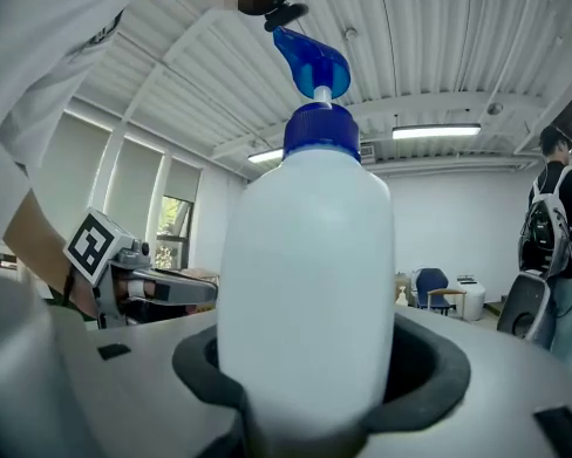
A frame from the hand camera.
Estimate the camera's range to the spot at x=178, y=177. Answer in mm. 3159 millimetres.
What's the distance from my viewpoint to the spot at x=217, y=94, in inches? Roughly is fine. Looks like 73 inches.
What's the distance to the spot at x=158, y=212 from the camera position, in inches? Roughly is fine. Maybe 107 inches.
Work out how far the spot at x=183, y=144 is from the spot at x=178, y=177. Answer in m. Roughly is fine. Roughly 0.66 metres in a straight line.
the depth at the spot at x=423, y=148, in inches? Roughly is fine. Somewhere near 91 inches.
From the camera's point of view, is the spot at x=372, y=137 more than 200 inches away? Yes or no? No.
